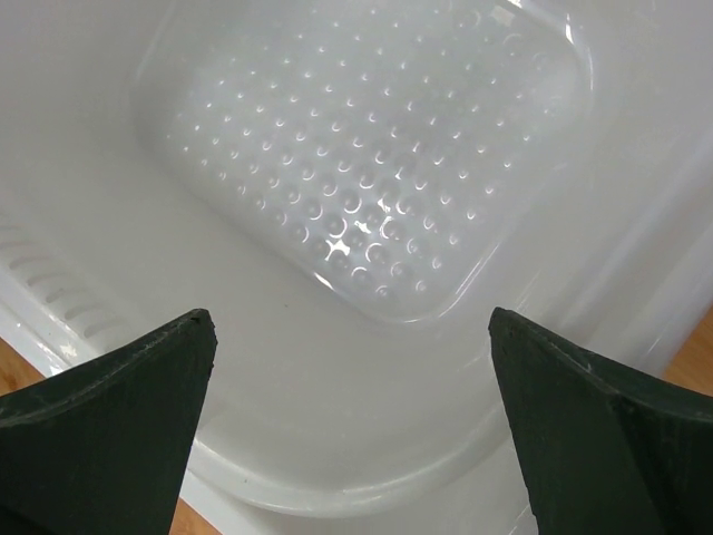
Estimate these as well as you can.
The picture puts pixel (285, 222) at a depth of 32.3 cm.
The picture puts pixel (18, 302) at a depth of 20.0 cm.
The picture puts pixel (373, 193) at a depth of 30.3 cm.
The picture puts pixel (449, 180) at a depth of 28.8 cm.
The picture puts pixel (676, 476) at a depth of 6.5 cm.
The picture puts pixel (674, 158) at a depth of 13.9 cm.
